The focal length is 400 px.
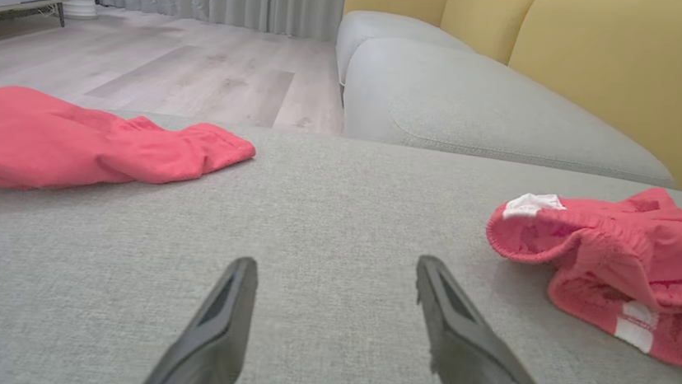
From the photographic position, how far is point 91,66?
1.903 meters

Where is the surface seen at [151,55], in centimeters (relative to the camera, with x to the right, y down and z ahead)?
(-103.7, -74.5, 226.0)

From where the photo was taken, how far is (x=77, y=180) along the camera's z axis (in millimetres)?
274

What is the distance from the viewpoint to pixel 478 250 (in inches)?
11.36

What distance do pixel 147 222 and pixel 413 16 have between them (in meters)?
2.849

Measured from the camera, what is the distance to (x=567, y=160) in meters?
0.687

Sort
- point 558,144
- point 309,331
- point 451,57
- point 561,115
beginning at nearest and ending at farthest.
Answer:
point 309,331, point 558,144, point 561,115, point 451,57

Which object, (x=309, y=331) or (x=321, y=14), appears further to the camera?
(x=321, y=14)

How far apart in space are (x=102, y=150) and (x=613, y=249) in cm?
32.4

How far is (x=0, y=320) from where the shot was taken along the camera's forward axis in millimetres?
184

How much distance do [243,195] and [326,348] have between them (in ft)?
0.493

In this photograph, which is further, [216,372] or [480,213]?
[480,213]

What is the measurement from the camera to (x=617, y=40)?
41.25 inches

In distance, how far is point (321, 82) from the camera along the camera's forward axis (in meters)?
2.322

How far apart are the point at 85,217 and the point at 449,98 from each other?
2.285 feet

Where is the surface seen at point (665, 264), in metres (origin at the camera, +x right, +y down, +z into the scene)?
(0.186, 0.041, 0.224)

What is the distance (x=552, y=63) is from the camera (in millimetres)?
1327

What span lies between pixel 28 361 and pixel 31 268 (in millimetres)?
65

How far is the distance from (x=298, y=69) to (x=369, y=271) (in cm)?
241.7

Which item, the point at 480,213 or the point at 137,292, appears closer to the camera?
the point at 137,292

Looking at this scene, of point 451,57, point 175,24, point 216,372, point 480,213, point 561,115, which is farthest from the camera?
point 175,24

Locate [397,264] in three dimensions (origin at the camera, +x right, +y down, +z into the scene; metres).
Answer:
(0.037, 0.048, 0.262)

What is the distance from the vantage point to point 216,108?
5.459 feet
